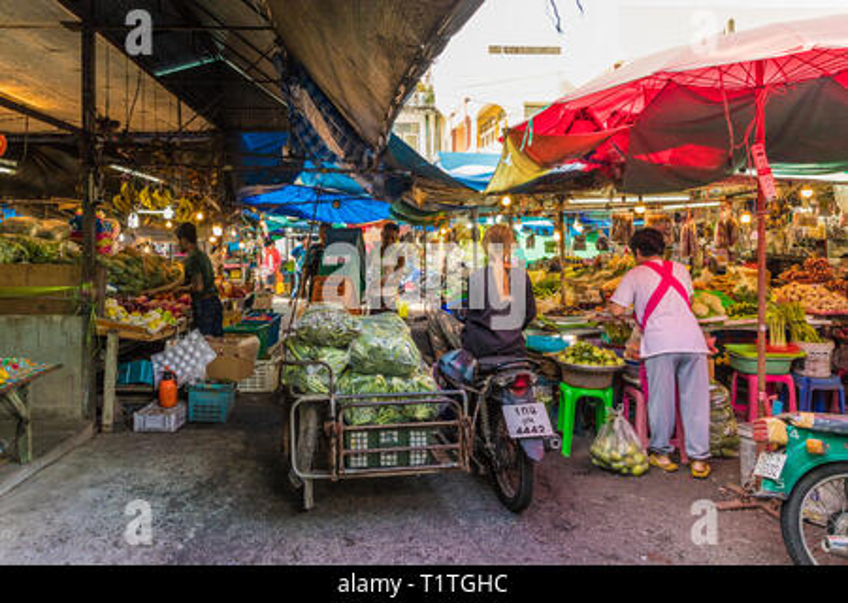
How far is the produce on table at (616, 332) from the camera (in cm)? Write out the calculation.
Edges: (604, 331), (632, 331)
True size ≈ 30.4 cm
Size in the image = 632 - 604 = 28 px
Focal length ≈ 520 px
Distance from the camera = focal length · true size / size in the image = 520 · 30.4 / 28 = 564.6 cm
